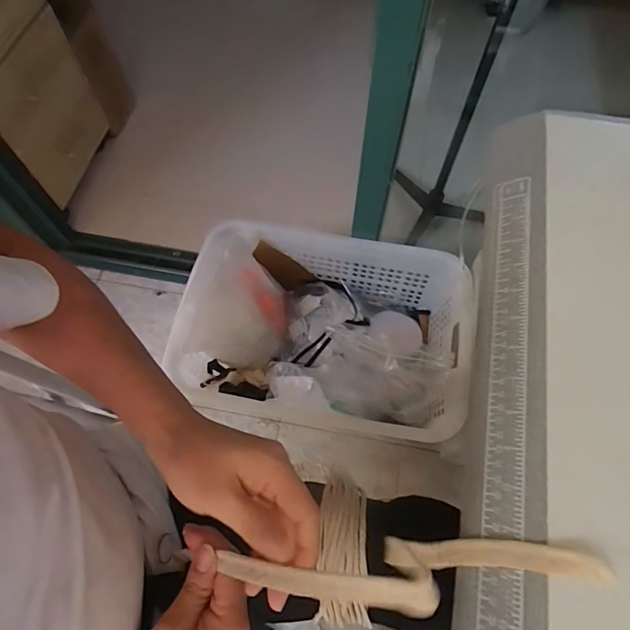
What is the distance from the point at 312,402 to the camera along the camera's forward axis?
0.805 metres

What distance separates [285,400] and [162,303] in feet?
1.858

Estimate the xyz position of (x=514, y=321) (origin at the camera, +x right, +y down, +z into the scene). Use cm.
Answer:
(15.5, 0.6, 32.0)

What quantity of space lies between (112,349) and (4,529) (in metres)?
0.143

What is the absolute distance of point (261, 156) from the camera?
5.300ft

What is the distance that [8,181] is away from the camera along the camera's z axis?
1.085m

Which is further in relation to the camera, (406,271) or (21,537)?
(406,271)

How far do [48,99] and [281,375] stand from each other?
3.407ft

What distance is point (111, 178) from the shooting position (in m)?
1.492

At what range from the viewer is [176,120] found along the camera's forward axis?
1.478 m

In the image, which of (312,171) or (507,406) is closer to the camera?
(507,406)

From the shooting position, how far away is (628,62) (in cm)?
161.9

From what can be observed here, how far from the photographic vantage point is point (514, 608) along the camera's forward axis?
231 mm

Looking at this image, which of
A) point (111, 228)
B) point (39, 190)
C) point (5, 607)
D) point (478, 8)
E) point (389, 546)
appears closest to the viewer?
point (5, 607)

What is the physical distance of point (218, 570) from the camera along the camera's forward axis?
0.312 m

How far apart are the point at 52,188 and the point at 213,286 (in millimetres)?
702

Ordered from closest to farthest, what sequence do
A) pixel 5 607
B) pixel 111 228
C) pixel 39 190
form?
pixel 5 607 → pixel 39 190 → pixel 111 228

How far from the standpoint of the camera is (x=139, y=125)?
59.05 inches

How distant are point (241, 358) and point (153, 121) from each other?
102.5 cm

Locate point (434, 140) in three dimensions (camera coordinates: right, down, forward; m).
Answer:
(0.364, -0.524, 1.279)

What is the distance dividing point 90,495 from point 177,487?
0.342 ft

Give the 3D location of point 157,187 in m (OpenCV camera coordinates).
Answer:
(-0.563, -0.454, 1.526)

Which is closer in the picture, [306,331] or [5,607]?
[5,607]
